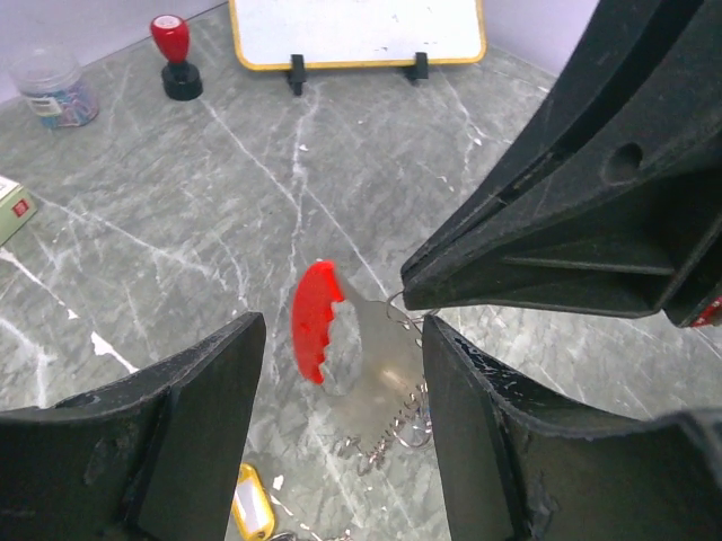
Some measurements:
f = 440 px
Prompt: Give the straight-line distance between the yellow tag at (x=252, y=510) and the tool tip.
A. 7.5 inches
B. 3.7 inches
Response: A.

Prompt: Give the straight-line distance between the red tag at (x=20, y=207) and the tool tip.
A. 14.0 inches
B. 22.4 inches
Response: A.

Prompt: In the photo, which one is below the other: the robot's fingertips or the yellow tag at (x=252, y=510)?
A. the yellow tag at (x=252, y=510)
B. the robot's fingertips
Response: A.

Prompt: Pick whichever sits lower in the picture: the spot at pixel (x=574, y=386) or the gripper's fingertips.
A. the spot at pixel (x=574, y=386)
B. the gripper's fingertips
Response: A.

